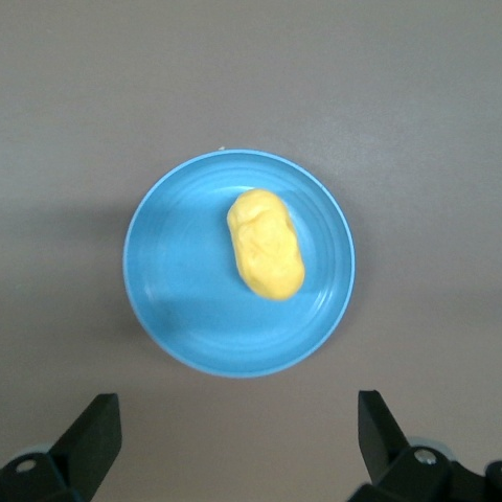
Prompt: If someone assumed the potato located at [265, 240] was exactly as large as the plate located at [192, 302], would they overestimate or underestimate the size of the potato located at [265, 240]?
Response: overestimate

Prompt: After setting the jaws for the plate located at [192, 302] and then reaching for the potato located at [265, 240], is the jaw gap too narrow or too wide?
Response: too wide

